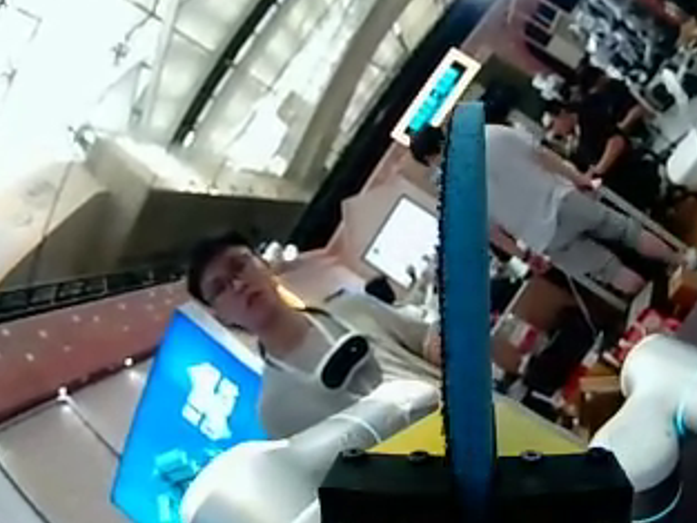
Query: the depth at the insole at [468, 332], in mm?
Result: 87 millimetres
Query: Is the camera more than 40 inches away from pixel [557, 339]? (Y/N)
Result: Y
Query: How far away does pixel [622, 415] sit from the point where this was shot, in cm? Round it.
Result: 44 centimetres
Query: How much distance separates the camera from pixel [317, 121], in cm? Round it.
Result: 667 centimetres
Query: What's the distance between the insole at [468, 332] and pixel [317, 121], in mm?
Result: 6910 millimetres
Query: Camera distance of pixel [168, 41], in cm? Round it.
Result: 461 centimetres
